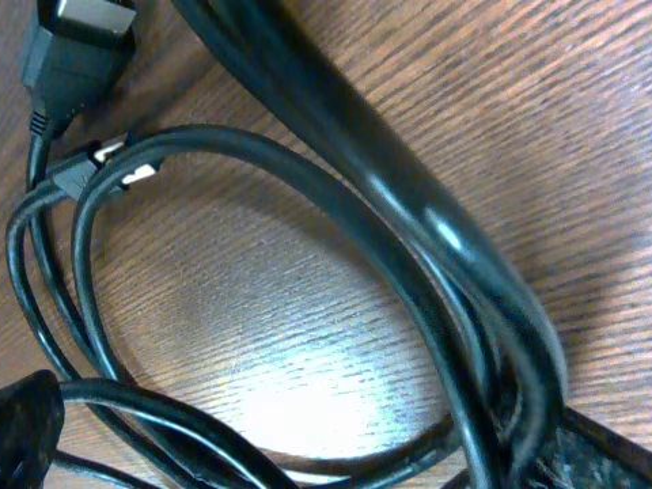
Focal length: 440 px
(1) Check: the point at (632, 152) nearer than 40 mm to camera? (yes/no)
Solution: No
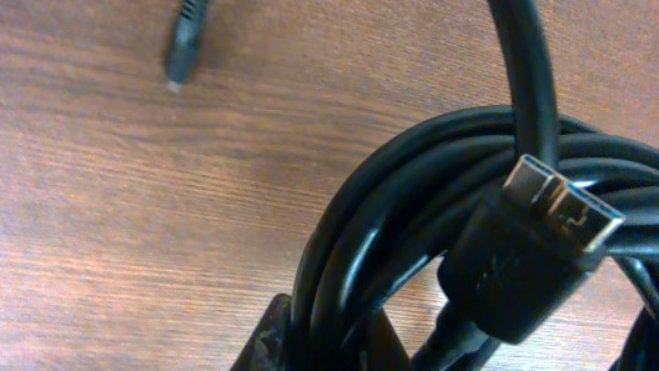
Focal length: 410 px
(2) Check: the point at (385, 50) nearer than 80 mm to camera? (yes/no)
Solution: No
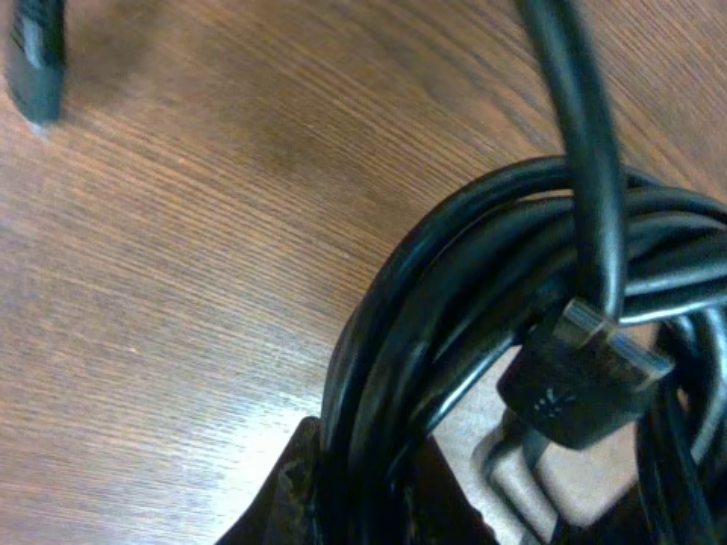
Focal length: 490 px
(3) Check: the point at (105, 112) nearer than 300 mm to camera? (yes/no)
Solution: Yes
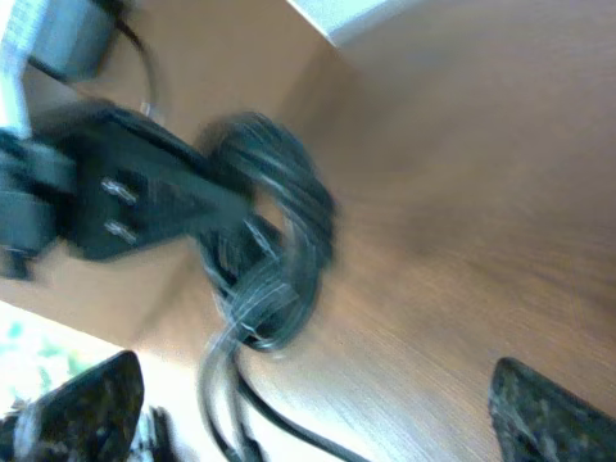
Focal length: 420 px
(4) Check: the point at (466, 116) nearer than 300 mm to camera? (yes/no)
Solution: No
